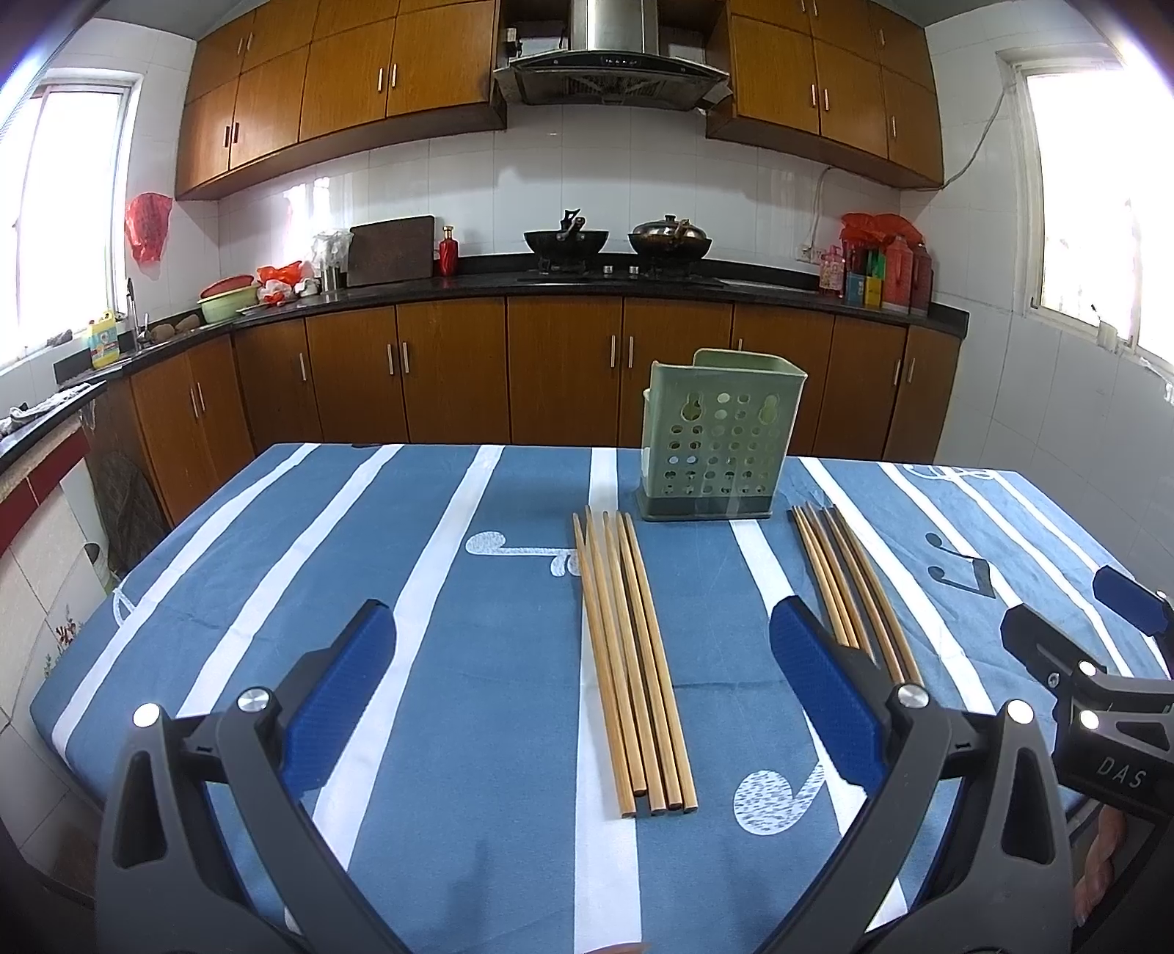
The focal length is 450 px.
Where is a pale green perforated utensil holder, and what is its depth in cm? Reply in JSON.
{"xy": [719, 419], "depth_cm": 36.0}
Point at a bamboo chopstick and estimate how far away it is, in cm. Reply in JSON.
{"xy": [625, 796], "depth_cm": 17.8}
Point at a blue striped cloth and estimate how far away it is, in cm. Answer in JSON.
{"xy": [467, 803], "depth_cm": 17.5}
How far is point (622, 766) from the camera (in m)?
0.194
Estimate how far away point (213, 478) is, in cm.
128.4
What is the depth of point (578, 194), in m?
1.691
